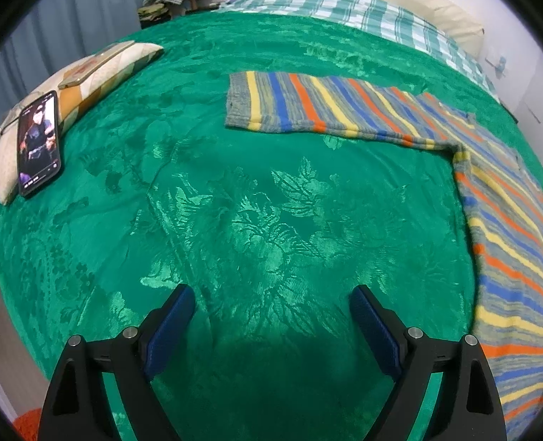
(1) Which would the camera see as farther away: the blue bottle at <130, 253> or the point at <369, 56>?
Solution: Not in this picture
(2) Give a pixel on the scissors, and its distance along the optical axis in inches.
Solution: Not found
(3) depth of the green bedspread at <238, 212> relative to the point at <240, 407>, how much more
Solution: 2.1 in
